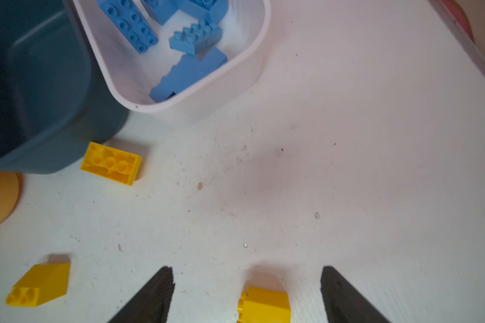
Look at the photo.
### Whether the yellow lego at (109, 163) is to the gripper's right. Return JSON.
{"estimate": false}

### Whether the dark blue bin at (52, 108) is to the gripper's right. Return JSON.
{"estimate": false}

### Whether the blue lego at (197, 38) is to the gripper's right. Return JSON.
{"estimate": false}

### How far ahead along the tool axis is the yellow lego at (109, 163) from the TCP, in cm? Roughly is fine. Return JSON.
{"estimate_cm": 13}

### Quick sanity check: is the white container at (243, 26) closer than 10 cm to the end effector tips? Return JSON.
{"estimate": false}

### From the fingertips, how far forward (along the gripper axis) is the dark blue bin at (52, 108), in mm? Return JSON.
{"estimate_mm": 204}

